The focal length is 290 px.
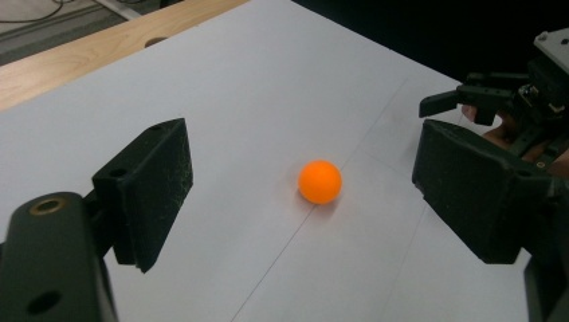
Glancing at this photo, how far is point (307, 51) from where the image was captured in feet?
1.465

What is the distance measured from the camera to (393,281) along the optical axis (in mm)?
246

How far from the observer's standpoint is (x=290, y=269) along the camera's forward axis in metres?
0.238

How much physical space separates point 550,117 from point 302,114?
237mm

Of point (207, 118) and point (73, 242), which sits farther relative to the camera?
point (207, 118)

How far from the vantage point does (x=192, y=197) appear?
0.860ft

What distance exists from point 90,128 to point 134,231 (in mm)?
274

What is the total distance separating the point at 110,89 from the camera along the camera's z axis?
0.328 meters

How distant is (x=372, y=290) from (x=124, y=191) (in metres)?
0.227

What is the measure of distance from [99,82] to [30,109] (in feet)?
0.233

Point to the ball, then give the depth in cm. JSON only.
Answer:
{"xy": [320, 181], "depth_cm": 25.4}

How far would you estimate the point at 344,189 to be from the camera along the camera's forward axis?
29.7 cm

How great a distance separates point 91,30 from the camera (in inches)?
59.98

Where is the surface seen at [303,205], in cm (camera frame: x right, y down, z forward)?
(1.9, 4.2, 27.7)

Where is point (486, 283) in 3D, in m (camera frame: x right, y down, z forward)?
(0.181, 0.110, 0.259)

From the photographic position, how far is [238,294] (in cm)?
21.9

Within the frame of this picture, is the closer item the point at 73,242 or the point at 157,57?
the point at 73,242

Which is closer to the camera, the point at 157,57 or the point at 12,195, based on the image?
the point at 12,195
